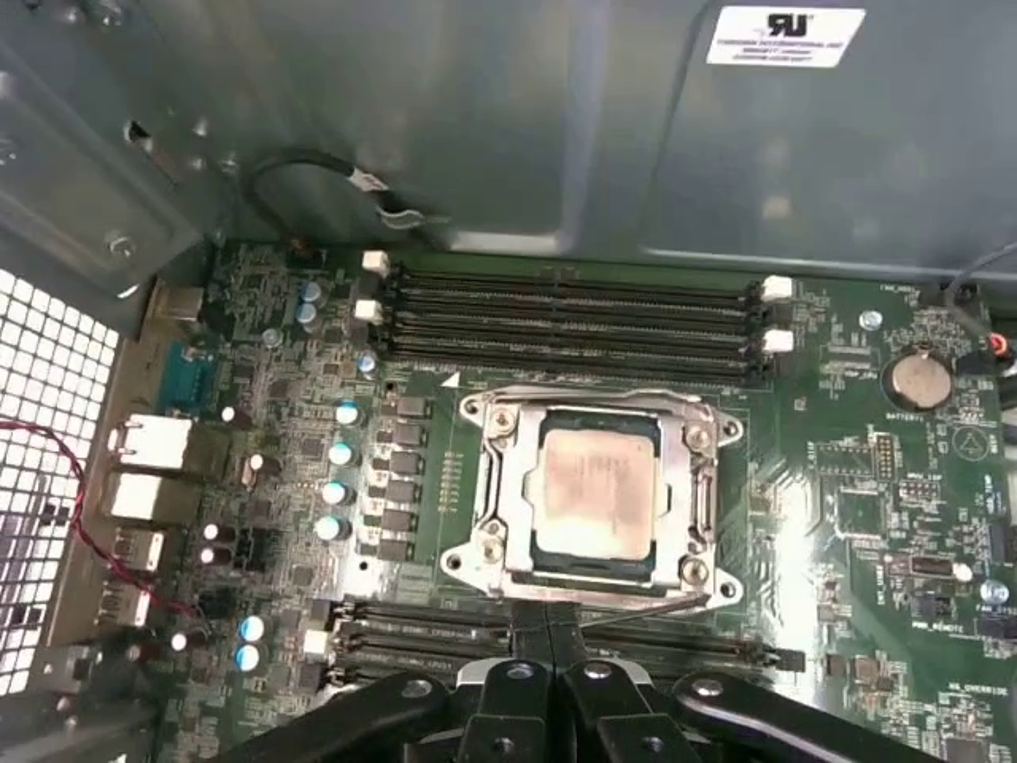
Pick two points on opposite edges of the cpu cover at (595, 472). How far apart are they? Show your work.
Actual span ~ 7.5 cm
Edges: (588, 605), (600, 390)
Span in pixels = sqrt((600 - 588)**2 + (605 - 390)**2) = 215 px
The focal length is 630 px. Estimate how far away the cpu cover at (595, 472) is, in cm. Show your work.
Depth = focal length * actual span / span in pixels = 630 * 7.5 / 215 = 22.0 cm
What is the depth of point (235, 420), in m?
0.229
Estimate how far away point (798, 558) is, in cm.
21.5
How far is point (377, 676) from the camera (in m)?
0.200
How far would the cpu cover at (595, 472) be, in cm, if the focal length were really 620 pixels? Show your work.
Depth = focal length * actual span / span in pixels = 620 * 7.5 / 215 = 21.6 cm
